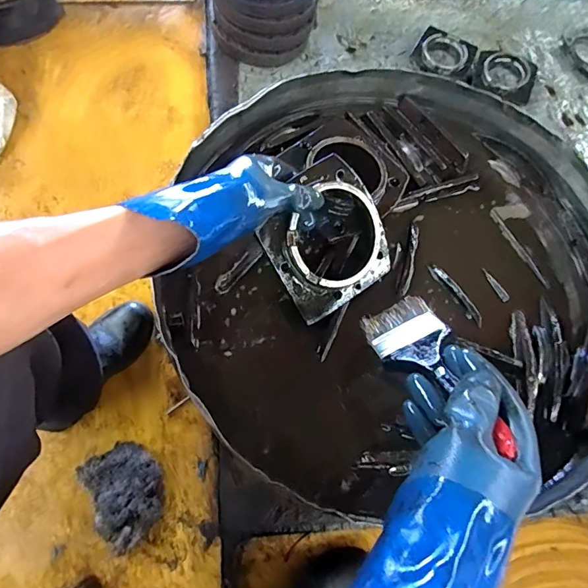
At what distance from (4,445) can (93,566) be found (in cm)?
44.7

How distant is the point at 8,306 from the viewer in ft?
1.076

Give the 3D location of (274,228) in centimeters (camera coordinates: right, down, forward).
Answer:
(-2.2, -7.3, 49.1)

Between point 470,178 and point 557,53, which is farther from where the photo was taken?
point 557,53

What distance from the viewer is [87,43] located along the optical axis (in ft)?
3.868

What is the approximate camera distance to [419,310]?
44.8 centimetres

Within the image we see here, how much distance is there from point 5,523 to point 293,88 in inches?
33.28

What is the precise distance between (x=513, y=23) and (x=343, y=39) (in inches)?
18.84

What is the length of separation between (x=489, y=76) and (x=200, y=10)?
0.823 meters

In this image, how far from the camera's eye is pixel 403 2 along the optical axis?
1226 mm

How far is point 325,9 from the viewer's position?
121.1 cm

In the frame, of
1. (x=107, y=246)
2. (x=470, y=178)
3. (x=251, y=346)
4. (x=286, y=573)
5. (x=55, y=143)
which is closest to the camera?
(x=107, y=246)

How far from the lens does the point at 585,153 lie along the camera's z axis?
109.9 centimetres

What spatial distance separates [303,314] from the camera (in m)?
0.520

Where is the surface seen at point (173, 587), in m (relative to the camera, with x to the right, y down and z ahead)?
(-0.199, 0.485, 0.732)

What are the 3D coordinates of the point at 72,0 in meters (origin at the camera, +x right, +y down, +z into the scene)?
(-0.618, -0.820, 1.221)

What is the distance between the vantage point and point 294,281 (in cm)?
49.9

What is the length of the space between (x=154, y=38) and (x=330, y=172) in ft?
3.117

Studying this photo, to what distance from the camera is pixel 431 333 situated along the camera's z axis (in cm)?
41.2

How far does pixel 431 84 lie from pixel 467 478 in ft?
1.816

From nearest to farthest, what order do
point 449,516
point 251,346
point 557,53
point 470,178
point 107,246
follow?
point 449,516
point 107,246
point 251,346
point 470,178
point 557,53

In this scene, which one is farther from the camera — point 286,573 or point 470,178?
point 286,573

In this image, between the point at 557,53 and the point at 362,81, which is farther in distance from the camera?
the point at 557,53
